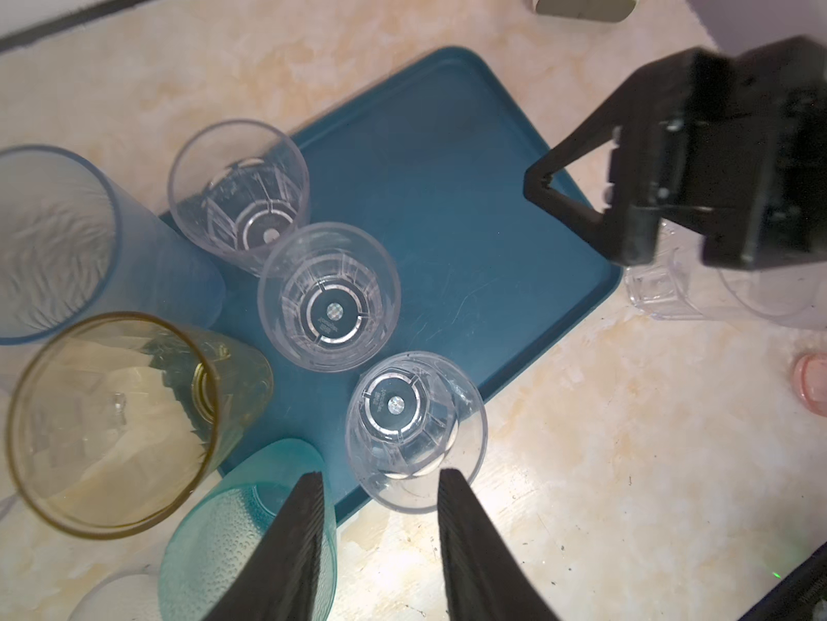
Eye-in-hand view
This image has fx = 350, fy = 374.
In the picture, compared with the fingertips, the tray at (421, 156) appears higher.
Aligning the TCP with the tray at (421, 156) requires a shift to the right.
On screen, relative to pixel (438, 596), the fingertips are higher.
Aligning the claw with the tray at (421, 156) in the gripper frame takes 43 mm to the right and 52 mm up.
